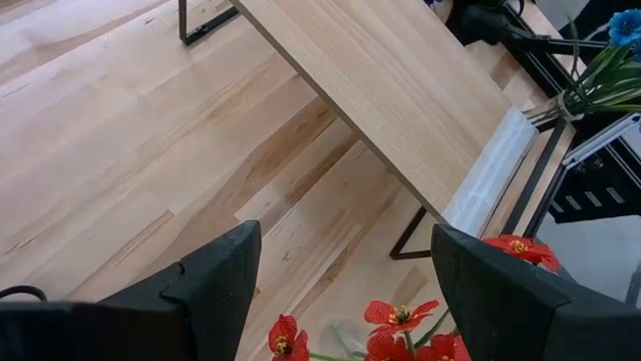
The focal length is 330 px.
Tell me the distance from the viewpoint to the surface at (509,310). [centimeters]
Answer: Around 7.1 centimeters.
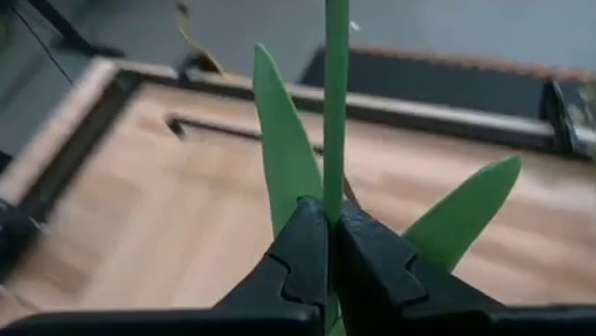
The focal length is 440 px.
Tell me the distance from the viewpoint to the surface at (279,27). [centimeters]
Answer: Around 214.1 centimeters.
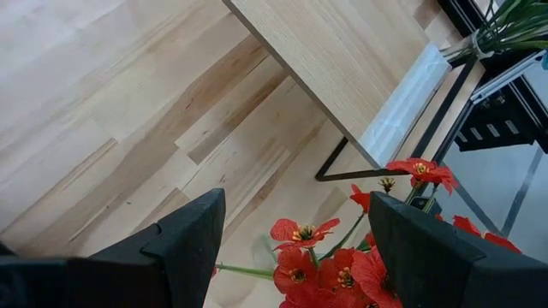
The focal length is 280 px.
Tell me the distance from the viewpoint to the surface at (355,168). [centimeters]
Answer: Around 47.1 centimeters.
